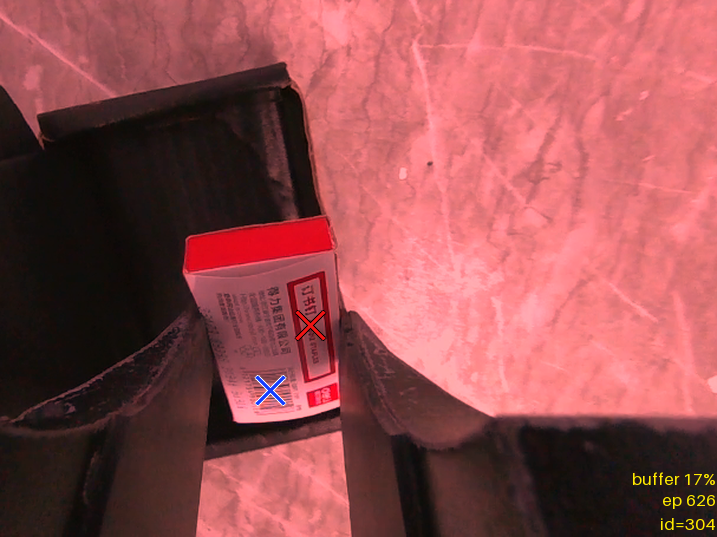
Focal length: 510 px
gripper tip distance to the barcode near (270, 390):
0.02 meters
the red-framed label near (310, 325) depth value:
0.13 meters
